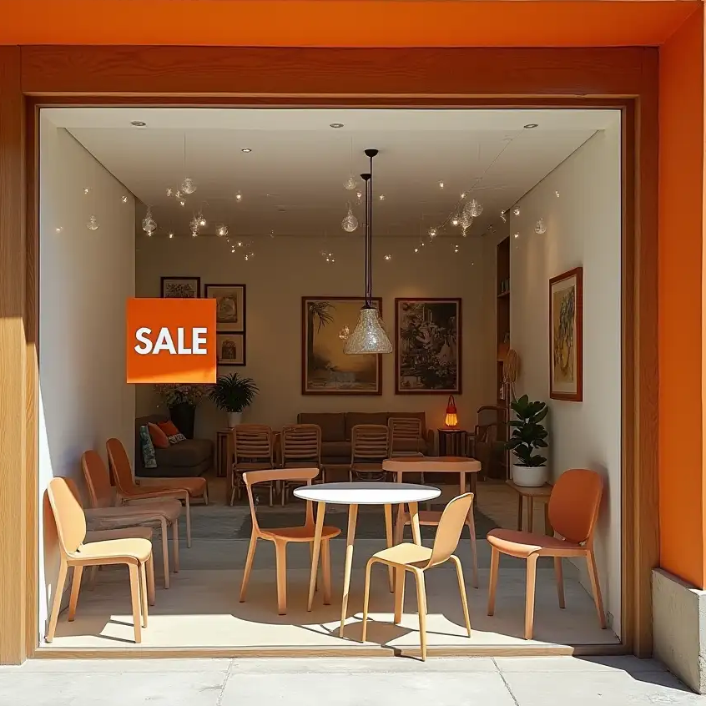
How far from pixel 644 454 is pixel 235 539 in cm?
420

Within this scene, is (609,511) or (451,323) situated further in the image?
(451,323)

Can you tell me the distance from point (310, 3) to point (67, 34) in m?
1.27

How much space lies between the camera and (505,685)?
4327 millimetres

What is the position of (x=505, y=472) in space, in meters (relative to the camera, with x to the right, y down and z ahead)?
(1.90, 1.50, 11.48)

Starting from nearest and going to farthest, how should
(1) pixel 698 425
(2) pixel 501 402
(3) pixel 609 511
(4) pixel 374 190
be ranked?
(1) pixel 698 425 → (3) pixel 609 511 → (4) pixel 374 190 → (2) pixel 501 402

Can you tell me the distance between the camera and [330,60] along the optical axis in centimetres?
467

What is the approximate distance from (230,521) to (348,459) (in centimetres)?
293

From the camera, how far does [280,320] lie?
12.8 m

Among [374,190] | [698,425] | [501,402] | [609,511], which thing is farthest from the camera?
[501,402]

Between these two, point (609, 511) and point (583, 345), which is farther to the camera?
point (583, 345)

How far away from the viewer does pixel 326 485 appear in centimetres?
613

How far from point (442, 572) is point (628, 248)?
2.93 meters

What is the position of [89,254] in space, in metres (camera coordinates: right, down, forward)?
(-1.93, -0.72, 6.62)

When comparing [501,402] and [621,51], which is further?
[501,402]

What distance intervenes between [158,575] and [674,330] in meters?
3.90

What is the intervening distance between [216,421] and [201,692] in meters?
8.67

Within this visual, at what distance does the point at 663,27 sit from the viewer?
175 inches

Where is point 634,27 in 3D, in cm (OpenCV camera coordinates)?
(137, -159, 445)

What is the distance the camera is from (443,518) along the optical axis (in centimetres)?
481

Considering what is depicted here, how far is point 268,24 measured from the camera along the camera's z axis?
4318 mm

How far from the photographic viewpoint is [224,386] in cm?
1239

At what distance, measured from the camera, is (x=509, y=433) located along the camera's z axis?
10.7 meters
